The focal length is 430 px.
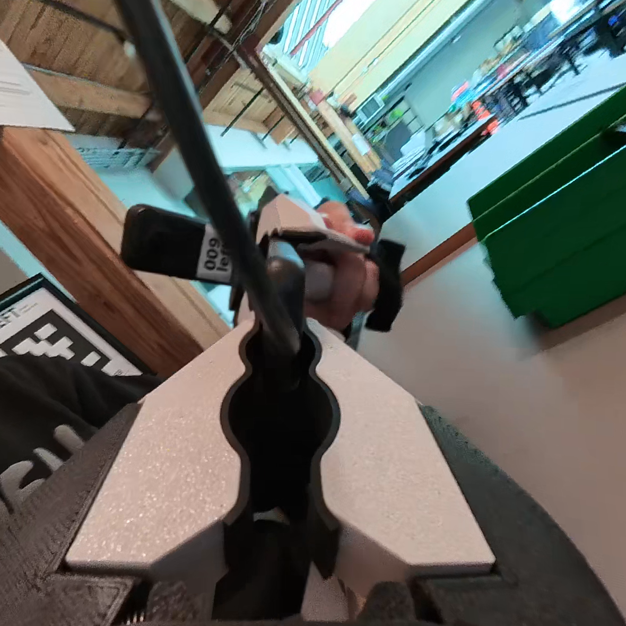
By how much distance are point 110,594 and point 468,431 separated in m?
0.320

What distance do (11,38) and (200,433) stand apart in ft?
14.773

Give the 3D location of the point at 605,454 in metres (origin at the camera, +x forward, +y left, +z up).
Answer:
(0.239, -0.158, -0.080)

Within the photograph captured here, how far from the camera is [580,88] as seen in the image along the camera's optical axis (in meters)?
1.247

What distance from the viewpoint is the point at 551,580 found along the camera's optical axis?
60 millimetres

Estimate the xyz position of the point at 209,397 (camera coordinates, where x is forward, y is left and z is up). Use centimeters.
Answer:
(9.3, 2.4, -2.0)

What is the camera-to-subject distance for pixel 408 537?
0.064 meters

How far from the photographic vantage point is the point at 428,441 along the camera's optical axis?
0.084 meters

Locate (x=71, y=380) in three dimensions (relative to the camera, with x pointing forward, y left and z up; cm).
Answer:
(44.6, 26.7, -7.8)

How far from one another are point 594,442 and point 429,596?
24.3 centimetres

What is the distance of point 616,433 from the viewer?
0.247 m

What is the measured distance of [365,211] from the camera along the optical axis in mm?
3914

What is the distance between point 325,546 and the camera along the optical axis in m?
0.070

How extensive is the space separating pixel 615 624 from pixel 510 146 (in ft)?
4.418

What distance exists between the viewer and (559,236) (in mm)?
344

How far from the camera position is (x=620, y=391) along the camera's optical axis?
27.2 centimetres
